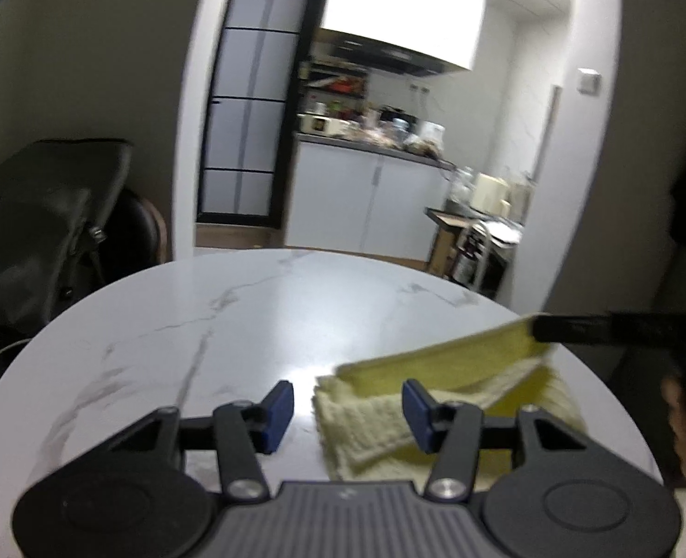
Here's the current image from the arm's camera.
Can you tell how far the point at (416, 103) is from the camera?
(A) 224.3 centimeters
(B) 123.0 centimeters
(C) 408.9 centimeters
(A) 224.3 centimeters
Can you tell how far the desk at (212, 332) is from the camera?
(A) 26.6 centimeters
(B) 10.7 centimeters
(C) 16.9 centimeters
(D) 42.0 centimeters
(A) 26.6 centimeters
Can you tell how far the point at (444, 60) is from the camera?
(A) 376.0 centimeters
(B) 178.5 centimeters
(B) 178.5 centimeters
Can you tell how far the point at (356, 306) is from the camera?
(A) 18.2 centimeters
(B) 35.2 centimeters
(B) 35.2 centimeters
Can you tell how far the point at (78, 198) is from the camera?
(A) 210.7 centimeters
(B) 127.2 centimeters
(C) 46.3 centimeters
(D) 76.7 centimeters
(C) 46.3 centimeters
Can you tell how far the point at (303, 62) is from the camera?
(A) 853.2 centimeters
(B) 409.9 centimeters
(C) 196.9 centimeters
(C) 196.9 centimeters
